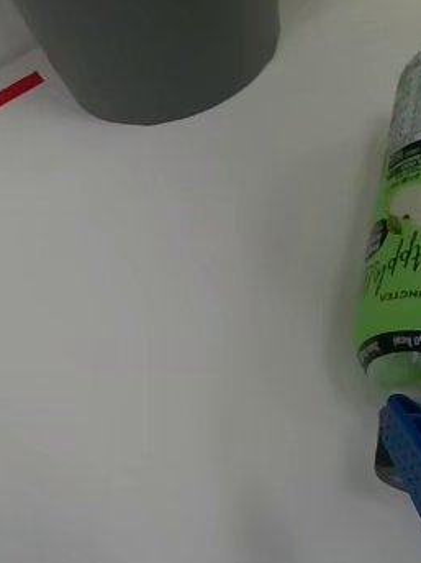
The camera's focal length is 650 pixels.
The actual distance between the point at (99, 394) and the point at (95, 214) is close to 119 mm.
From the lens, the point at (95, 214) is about 380 mm away.
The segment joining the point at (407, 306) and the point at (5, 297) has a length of 221 mm.
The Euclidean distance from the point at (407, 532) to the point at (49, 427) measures 160 mm.
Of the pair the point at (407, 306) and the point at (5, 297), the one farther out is the point at (5, 297).
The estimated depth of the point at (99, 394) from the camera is 310 mm.
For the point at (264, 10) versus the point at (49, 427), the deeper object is the point at (264, 10).
